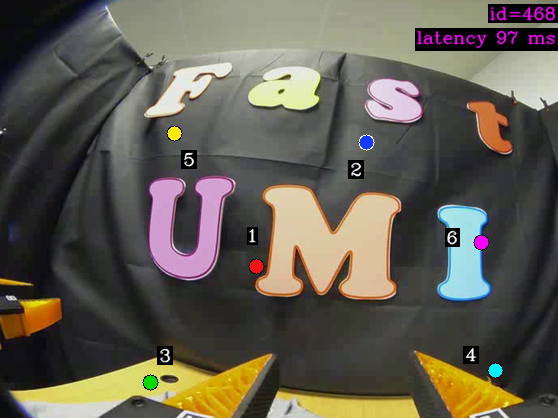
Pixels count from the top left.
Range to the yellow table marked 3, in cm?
Depth: 51.2 centimetres.
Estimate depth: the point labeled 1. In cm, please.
67.4 centimetres or so.
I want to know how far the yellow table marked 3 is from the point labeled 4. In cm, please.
Straight line: 102.3 centimetres.
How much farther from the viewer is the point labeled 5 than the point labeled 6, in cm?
15.9 centimetres more distance.
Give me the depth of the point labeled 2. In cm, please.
Close to 77.1 centimetres.
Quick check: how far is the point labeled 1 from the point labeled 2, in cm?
That's roughly 54.1 centimetres.
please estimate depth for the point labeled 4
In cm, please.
The point labeled 4 sits about 40.2 centimetres away.
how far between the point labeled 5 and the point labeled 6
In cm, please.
approx 100.5 centimetres
